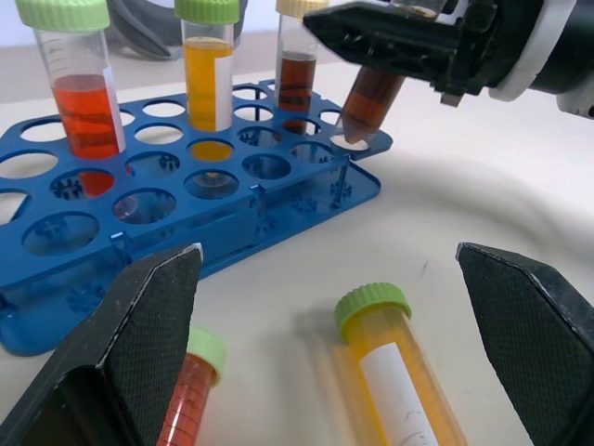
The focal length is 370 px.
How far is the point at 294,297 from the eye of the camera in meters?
0.192

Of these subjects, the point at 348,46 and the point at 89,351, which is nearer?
the point at 89,351

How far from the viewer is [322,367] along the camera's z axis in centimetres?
16.2

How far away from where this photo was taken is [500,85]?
18.6cm

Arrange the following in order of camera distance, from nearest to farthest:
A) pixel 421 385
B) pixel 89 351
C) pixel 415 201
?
pixel 89 351 < pixel 421 385 < pixel 415 201

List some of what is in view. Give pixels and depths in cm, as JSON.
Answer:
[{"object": "loose red tube", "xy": [190, 394], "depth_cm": 12.4}]

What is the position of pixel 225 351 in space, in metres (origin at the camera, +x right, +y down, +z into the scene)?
(-0.028, 0.049, 0.140)

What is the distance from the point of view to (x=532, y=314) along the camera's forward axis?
0.070 meters

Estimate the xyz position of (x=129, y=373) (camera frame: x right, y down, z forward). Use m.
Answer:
(-0.028, 0.025, 0.061)

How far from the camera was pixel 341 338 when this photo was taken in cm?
17.6

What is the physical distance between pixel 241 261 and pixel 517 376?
0.506ft

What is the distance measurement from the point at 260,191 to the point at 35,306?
118 mm

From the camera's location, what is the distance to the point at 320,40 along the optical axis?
182mm

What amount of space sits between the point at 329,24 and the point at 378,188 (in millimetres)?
132

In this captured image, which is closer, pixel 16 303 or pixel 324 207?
pixel 16 303

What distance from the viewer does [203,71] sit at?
208 millimetres

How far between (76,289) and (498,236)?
255mm

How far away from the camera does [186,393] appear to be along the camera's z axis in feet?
0.403
